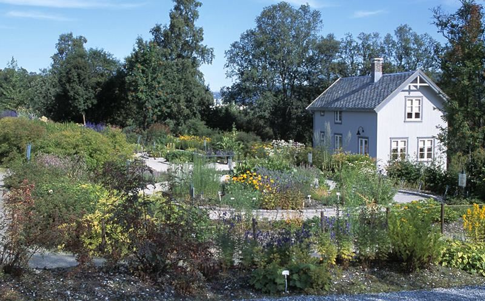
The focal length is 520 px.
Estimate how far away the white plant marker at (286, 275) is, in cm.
592.6
